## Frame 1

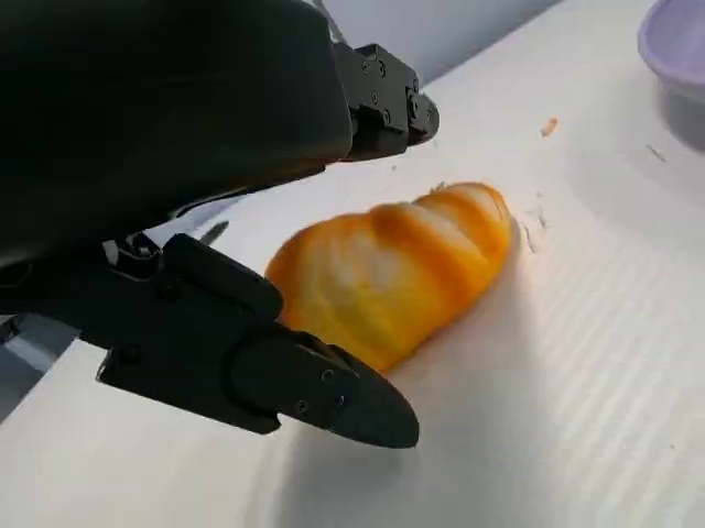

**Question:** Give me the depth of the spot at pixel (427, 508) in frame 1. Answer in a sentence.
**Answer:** Along the camera's viewing axis, the spot at pixel (427, 508) in frame 1 is 10 cm out.

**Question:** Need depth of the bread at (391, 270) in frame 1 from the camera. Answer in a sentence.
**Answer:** The distance from the camera to the bread at (391, 270) in frame 1 is 14 cm.

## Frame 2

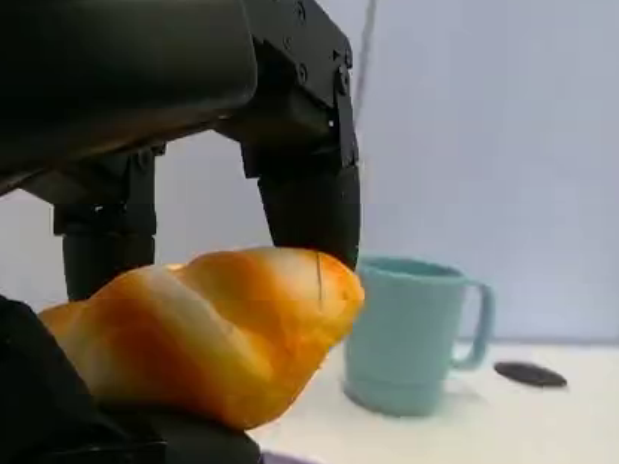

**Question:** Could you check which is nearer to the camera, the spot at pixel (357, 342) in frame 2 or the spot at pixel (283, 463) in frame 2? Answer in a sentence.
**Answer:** In the depth comparison of the spot at pixel (357, 342) in frame 2 and the spot at pixel (283, 463) in frame 2, the closer one is the spot at pixel (283, 463) in frame 2.

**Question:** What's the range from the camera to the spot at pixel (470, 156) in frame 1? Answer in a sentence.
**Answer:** Looking through the camera, the spot at pixel (470, 156) in frame 1 is about 24 cm away.

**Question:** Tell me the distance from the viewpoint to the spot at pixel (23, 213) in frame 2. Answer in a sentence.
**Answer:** The estimated depth of the spot at pixel (23, 213) in frame 2 from the camera is 43 cm.

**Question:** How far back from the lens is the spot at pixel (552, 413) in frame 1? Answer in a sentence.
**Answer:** In camera coordinates, the spot at pixel (552, 413) in frame 1 has a depth of 10 cm.

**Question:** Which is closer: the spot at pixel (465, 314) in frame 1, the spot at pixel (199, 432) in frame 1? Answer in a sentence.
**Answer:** Of the spot at pixel (465, 314) in frame 1 and the spot at pixel (199, 432) in frame 1, the camera is closer to the spot at pixel (465, 314) in frame 1.

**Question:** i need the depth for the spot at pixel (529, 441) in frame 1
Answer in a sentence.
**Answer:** The spot at pixel (529, 441) in frame 1 is at a depth of 10 cm.

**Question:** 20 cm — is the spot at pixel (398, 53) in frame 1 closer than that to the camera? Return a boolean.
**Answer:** false

